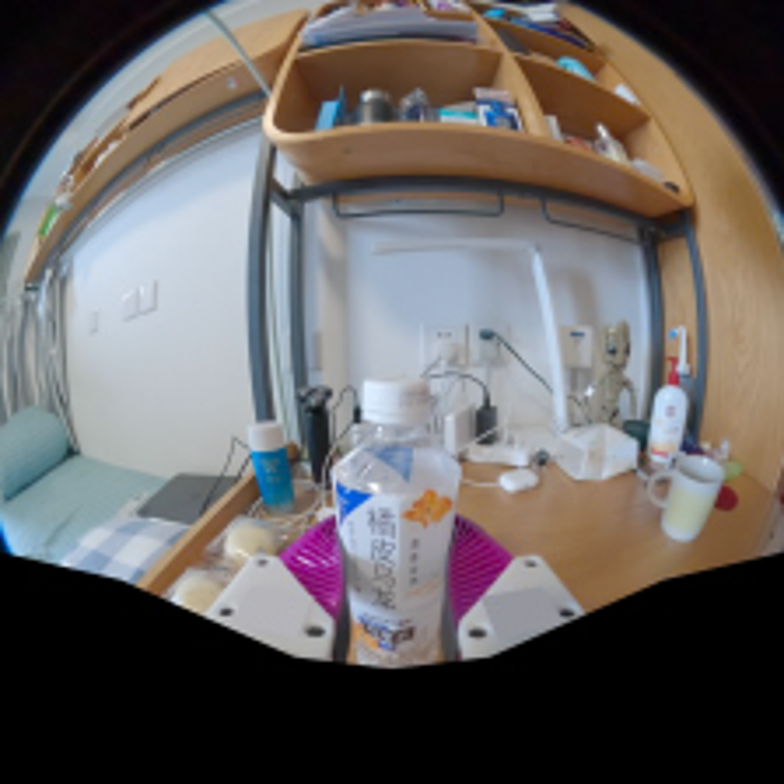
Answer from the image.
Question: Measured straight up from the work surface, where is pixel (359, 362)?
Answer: 16.8 cm

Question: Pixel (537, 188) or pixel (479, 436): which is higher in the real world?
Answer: pixel (537, 188)

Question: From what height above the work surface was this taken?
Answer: 22.7 cm

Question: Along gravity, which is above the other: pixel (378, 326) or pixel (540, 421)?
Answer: pixel (378, 326)

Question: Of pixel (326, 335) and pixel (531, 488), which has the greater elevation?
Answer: pixel (326, 335)

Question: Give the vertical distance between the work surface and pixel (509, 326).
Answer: 23.2 cm

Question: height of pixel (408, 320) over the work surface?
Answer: 24.7 cm

